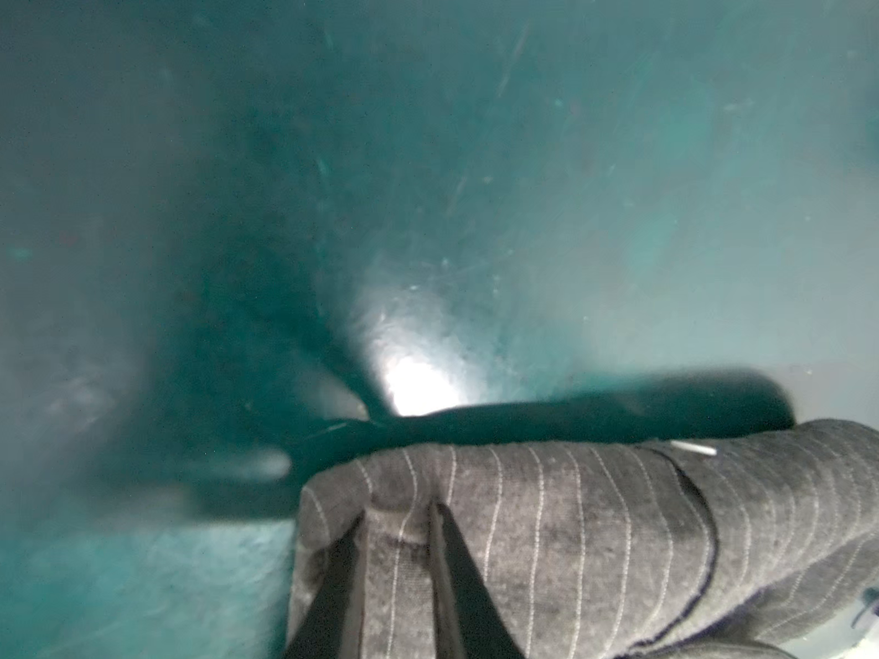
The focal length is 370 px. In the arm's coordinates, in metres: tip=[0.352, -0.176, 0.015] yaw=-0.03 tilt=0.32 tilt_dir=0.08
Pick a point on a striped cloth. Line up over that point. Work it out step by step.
Striped cloth: pixel (621, 546)
Going straight down, the gripper lands at: (396, 539)
Error right in the picture ~ 0.058 m
Error up in the picture ~ -0.007 m
Picture right, in the arm's axes = (cos(yaw), sin(yaw)) = (cos(-0.03), sin(-0.03)) = (1.000, -0.030)
Picture up, in the arm's axes = (-sin(yaw), cos(yaw)) = (0.030, 1.000)
Move = error right * picture right + error up * picture up = 0.058 * (1.000, -0.030) + (-0.007) * (0.030, 1.000) = (0.058, -0.009) m
New position = tip + move = (0.352, -0.176) + (0.058, -0.009) = (0.410, -0.185) m
Length of the move = sqrt(0.058**2 + (-0.009)**2) = 0.059 m
Lined up before moving (within 0.02 m)? 0.059 >= 0.02, so no
